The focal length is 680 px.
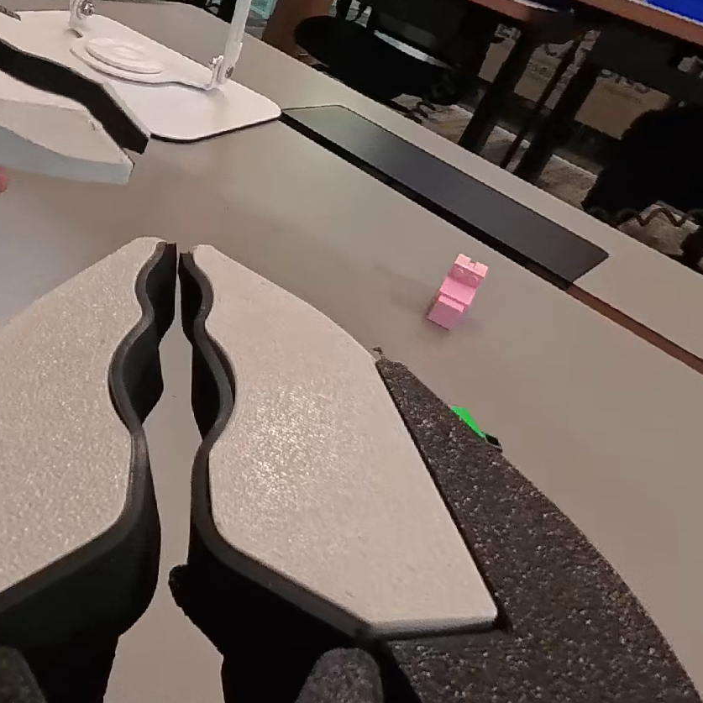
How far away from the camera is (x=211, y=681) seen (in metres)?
0.171

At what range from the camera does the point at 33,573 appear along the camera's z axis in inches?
2.45

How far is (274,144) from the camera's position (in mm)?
481

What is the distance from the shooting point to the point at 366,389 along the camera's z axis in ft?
0.310

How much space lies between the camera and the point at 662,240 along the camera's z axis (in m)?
2.627

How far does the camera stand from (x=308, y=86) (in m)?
0.633

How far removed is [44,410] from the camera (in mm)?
79

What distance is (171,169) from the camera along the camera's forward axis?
0.384 meters

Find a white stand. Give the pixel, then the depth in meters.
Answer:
[155,61], 0.487 meters
